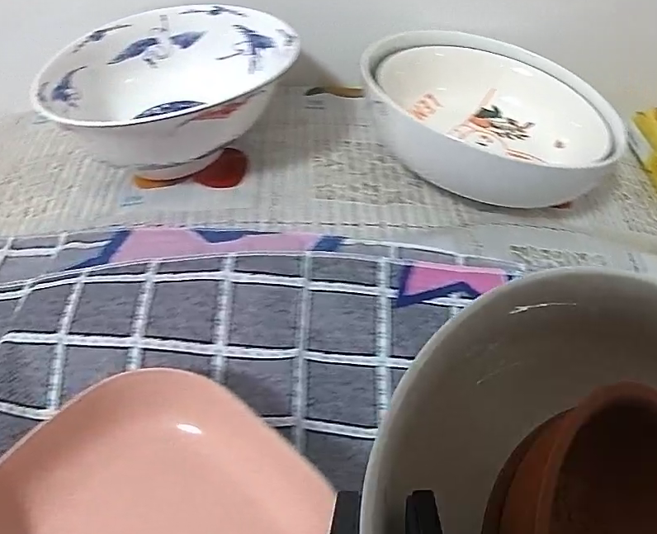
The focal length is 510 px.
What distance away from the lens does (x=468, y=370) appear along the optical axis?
11.4 centimetres

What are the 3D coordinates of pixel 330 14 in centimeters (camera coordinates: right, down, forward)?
(-0.4, -21.8, 39.7)

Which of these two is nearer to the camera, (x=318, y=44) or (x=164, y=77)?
(x=164, y=77)

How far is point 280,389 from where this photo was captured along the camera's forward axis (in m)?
0.239

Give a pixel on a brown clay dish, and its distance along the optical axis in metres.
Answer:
[615,522], 0.104 metres

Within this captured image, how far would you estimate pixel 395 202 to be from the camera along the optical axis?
0.343m

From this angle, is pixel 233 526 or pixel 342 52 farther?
pixel 342 52

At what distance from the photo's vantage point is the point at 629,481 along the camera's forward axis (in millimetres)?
106

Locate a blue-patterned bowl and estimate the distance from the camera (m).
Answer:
[169,76], 0.387 m

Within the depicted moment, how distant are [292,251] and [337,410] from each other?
3.78 inches

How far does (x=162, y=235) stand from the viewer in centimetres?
29.6

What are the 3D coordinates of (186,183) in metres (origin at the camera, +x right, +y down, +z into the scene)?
(-0.099, -0.061, 0.346)

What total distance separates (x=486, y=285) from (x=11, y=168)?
37.1cm

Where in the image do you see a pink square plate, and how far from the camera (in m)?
(136, 513), 0.187 m

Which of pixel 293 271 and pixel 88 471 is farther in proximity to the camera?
pixel 293 271

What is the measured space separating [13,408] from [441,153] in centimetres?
27.3

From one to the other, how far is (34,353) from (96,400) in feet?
0.207

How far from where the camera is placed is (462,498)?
0.110 metres

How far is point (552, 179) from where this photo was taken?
0.948 ft

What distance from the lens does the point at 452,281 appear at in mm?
288
